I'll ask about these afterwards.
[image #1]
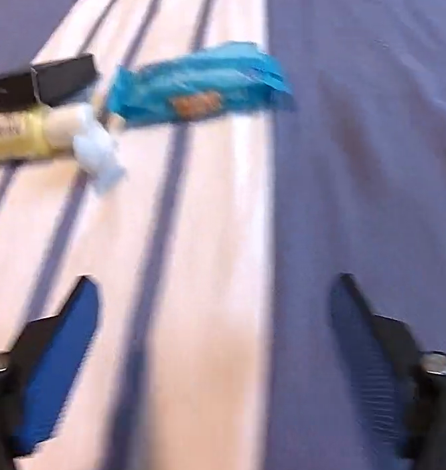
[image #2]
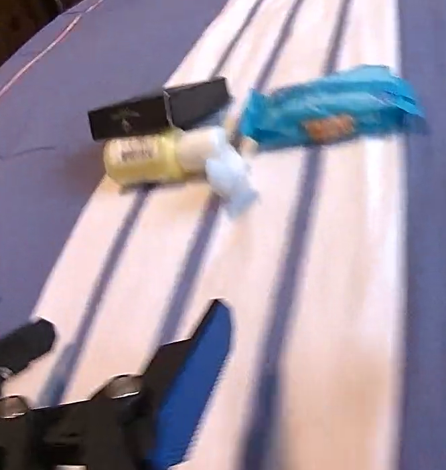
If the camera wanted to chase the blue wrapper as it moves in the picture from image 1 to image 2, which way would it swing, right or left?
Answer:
right
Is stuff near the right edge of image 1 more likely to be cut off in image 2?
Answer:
yes
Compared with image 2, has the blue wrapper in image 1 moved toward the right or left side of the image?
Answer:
left
